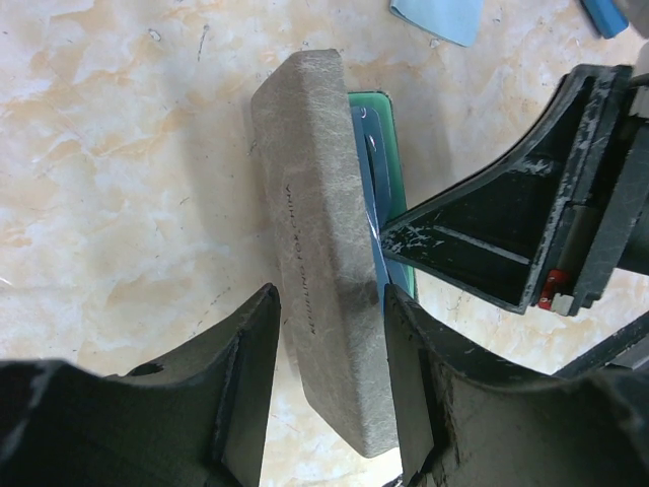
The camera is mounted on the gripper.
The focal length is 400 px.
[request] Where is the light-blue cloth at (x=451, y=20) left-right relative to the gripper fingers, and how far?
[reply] Right: 77 millimeters
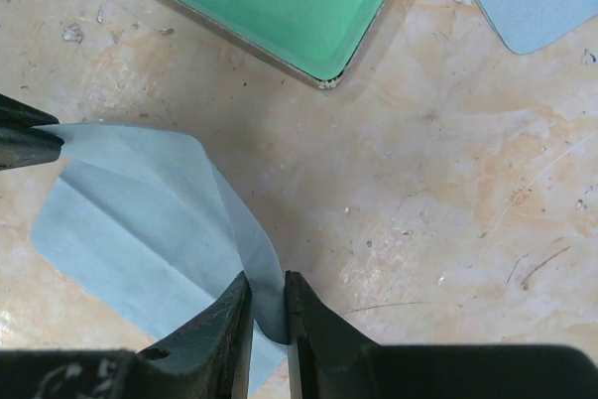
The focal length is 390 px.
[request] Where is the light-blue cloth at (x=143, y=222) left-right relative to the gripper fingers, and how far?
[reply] Left: 61 millimeters
